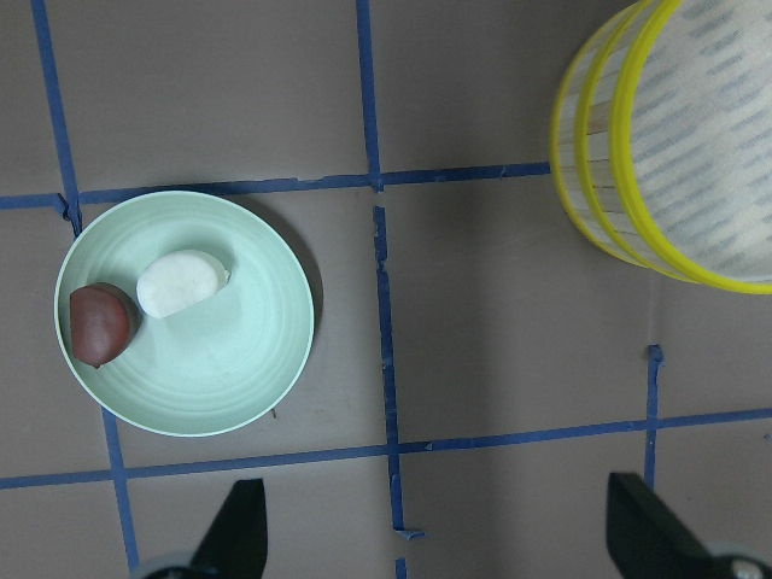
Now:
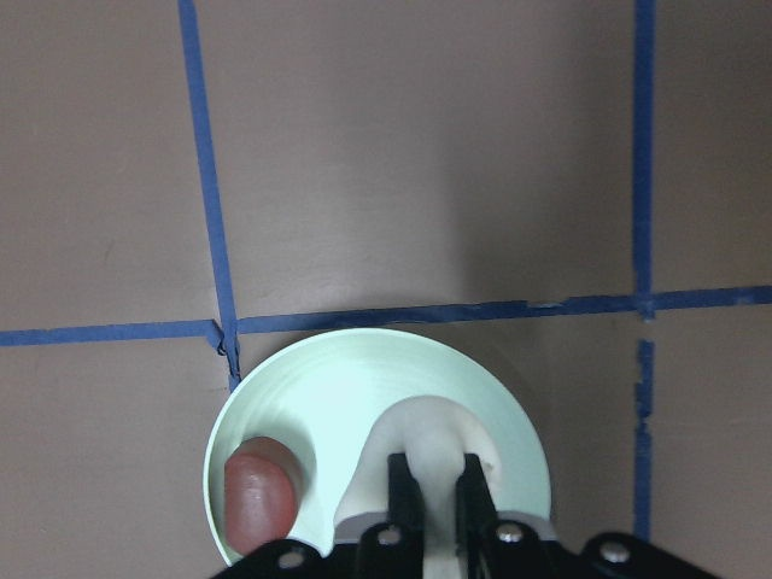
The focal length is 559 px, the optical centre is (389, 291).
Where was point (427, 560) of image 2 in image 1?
moved
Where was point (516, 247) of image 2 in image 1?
[288, 139]
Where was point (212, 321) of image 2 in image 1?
[58, 194]
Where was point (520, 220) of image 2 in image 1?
[289, 119]
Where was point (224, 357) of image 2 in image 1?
[69, 222]
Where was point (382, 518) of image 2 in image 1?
on the gripper
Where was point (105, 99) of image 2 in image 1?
out of view
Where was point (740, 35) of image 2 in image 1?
out of view
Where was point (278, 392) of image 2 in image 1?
[113, 248]
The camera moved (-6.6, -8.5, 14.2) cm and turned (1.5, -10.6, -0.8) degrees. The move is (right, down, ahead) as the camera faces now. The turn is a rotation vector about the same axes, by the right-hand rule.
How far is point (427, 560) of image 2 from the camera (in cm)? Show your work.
Match in image 1: it moved, so can't triangulate
Depth by eye ~ 14.3 cm
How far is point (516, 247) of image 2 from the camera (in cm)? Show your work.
Match in image 1: (288, 139)
Lens distortion: small
With the camera's turn undone = (288, 139) rotated by (-1.5, 10.6, 0.8) degrees = (395, 156)
Shift in x = 395 - 516 = -121 px
Pixels from centre = 395 - 389 = 6 px
Depth = (focal length * move right - pixels from centre * move ahead) / shift = (559 * (-6.6) - 6 * 14.2) / (-121) = (-3689.4 - 85.2) / (-121) = -3774.6 / (-121) = 31.2 cm
